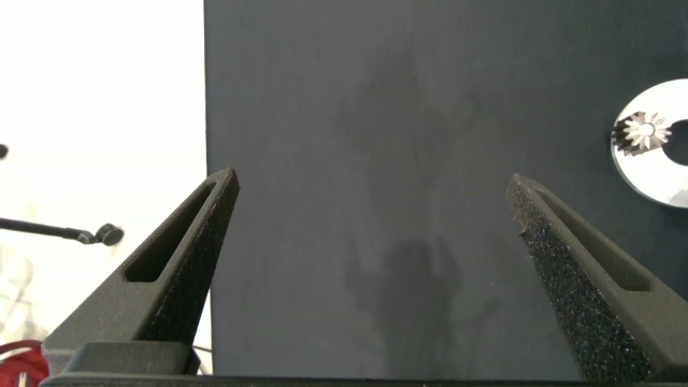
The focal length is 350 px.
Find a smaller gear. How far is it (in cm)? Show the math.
Location: (641, 132)
Edges: (635, 114), (646, 151)
Size in pixels = √((646 - 635)² + (151 - 114)²) = 39 px
Real size ≈ 4.3 cm
Distance from the camera = focal length · real size / size in pixels = 350 · 4.3 / 39 = 38.6 cm
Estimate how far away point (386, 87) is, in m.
0.455
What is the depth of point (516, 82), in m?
0.426
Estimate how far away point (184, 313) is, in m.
0.081
